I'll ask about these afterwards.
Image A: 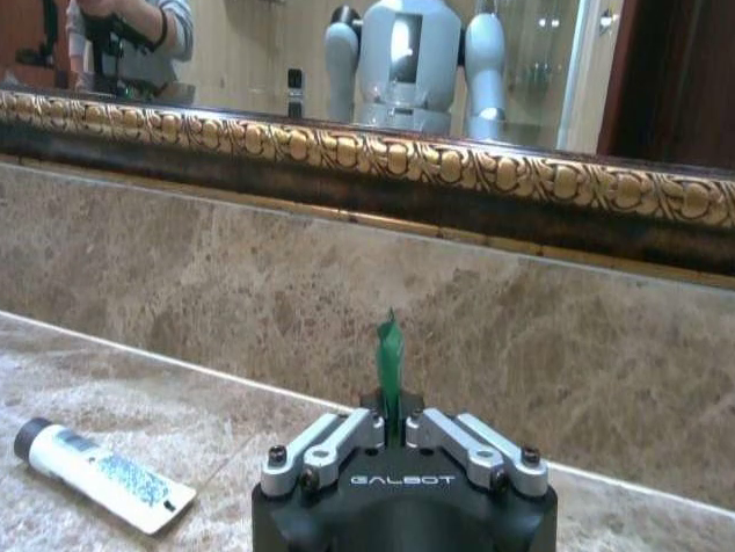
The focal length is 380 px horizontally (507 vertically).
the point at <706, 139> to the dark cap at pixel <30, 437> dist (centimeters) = 137
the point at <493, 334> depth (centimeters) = 30
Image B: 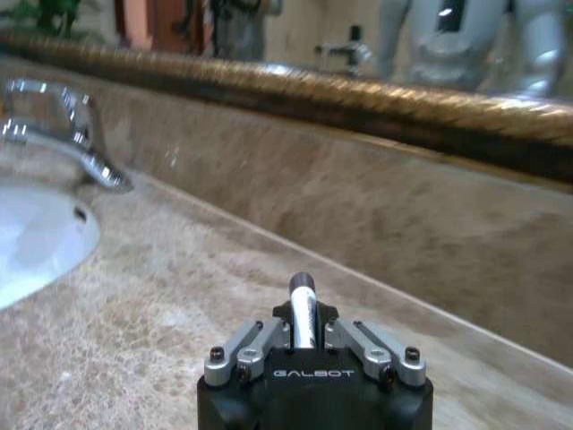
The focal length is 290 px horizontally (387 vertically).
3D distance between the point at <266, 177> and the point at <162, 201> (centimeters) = 20
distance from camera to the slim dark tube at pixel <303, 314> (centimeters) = 19
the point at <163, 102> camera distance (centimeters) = 51
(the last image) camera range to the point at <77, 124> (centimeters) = 49
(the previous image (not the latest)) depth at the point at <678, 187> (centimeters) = 24
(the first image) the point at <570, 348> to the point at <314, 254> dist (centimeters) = 21
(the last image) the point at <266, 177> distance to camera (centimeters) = 43
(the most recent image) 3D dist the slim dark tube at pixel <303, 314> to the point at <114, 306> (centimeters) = 21
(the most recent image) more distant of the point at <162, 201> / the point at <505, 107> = point at <162, 201>
